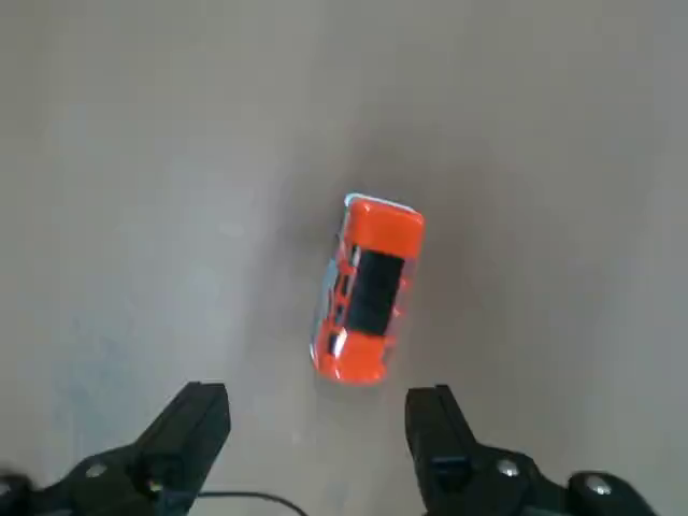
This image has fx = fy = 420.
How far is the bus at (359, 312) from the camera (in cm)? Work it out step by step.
Physical size ≈ 11.6 cm
Opposite edges: (341, 382), (389, 201)
Size in the image = √((389 - 341)² + (382 - 201)²) = 187 px
Distance = focal length · physical size / size in the image = 420 · 11.6 / 187 = 26.1 cm
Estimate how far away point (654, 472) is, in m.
0.347
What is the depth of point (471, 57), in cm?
29.5
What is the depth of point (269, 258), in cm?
29.4
